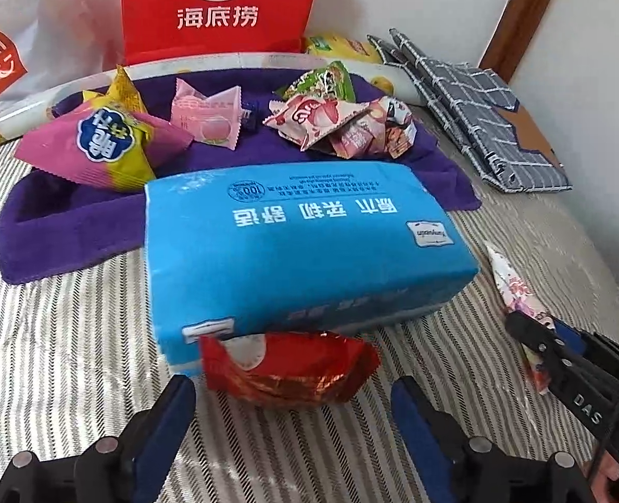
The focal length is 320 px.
[INFO] deeper of point column 236, row 117 and point column 425, row 95: point column 425, row 95
[INFO] estimated depth of point column 88, row 120: 0.148 m
[INFO] point column 215, row 108 observed depth: 0.232 m
[INFO] point column 443, row 363 or point column 182, row 215 farther away: point column 443, row 363
